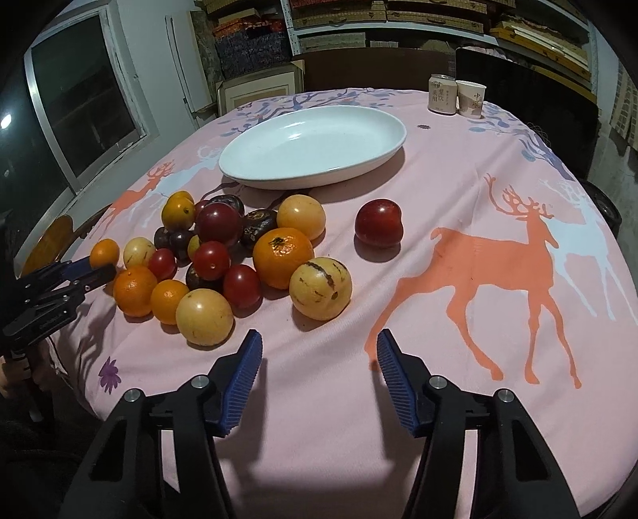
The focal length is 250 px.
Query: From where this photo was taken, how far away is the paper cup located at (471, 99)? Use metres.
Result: 0.355 m
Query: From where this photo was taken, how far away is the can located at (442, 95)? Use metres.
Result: 0.373 m
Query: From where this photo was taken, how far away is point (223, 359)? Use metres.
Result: 0.089 m
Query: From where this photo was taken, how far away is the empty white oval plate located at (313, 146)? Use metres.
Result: 0.326 m
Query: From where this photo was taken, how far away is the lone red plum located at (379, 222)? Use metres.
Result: 0.172 m
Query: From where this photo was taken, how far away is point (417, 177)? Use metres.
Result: 0.250 m
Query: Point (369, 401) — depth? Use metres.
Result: 0.121 m
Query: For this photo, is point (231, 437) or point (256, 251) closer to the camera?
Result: point (231, 437)
